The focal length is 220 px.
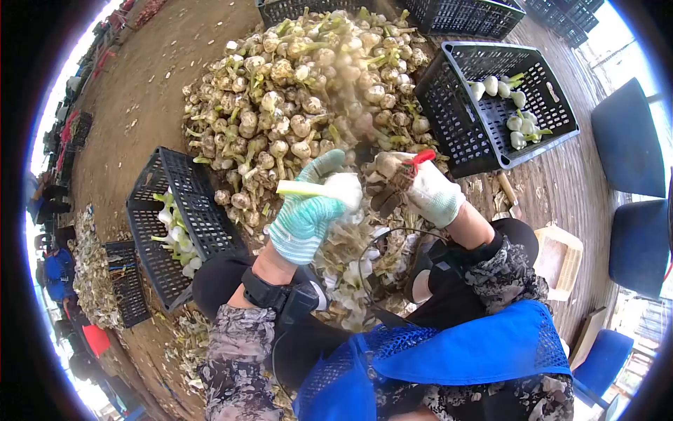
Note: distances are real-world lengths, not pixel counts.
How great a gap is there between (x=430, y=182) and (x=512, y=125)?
0.541 m

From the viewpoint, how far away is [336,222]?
2.039 feet

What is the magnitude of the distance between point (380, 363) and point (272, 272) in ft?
0.544

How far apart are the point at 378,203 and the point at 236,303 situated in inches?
8.89

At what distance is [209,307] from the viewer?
236 mm

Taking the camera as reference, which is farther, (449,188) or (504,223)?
(504,223)

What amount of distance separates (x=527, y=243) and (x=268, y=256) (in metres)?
0.423

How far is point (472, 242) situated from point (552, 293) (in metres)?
0.737

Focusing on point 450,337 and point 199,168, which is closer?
point 450,337

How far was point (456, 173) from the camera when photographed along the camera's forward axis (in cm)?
52.3

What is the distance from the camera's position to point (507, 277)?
231mm

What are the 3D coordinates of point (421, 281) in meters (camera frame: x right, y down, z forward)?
(0.182, 0.183, 0.564)

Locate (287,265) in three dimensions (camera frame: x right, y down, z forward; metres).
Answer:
(-0.084, 0.062, 0.250)

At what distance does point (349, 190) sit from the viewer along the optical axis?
0.257 m

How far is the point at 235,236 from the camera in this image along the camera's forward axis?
2.062 ft

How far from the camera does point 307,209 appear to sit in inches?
8.57

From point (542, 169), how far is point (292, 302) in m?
0.872

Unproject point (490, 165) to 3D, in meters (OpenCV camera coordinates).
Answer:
(0.274, -0.102, 0.369)

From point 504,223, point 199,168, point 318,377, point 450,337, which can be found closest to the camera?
point 450,337

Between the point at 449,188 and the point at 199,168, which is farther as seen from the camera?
the point at 199,168

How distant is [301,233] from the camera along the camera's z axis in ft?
0.726

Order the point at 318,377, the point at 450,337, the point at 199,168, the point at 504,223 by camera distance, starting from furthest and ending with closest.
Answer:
the point at 199,168, the point at 504,223, the point at 318,377, the point at 450,337

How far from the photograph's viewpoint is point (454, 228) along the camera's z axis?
252mm
